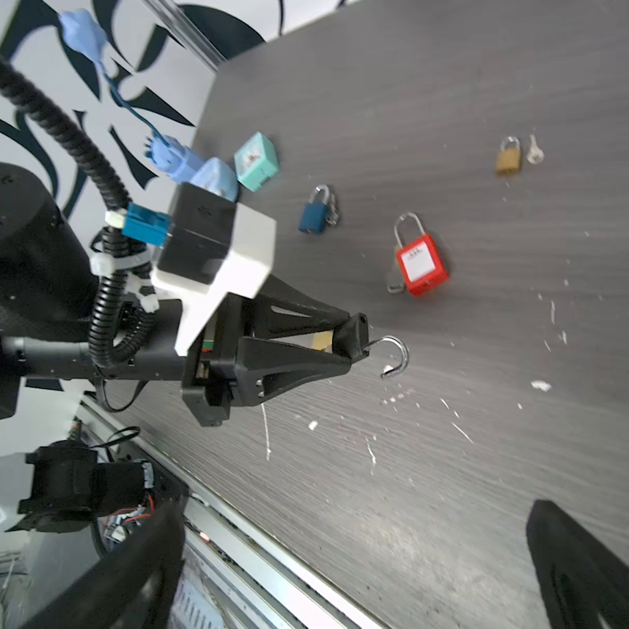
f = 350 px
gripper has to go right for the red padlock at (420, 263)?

yep

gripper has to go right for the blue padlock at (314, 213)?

nope

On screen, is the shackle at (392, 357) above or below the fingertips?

In the picture, the shackle at (392, 357) is above the fingertips.

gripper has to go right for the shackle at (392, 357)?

yep

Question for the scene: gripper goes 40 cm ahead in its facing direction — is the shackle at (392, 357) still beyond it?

nope

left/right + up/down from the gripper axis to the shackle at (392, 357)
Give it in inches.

It's 1.4 in to the right and 4.1 in down.

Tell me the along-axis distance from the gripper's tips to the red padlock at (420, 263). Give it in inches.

About 10.5 in.

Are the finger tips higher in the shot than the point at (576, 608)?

Yep.

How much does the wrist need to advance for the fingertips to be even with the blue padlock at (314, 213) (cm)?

About 40.4 cm, forward only.

